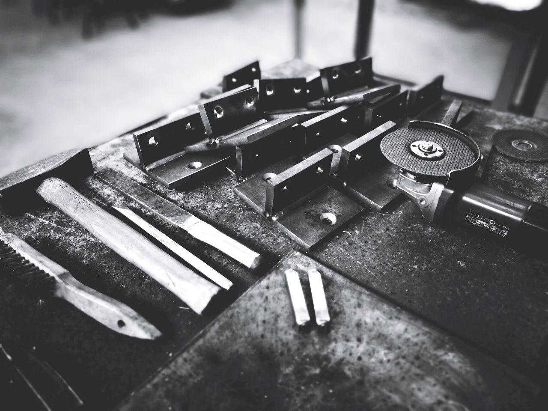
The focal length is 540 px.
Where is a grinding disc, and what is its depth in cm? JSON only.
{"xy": [426, 165], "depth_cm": 69.3}
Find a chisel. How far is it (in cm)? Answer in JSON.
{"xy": [179, 217], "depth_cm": 70.0}
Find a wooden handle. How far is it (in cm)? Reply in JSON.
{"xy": [130, 245], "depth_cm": 64.8}
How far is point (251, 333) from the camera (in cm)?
57.9
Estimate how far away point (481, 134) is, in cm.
89.5
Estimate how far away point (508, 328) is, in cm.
59.3
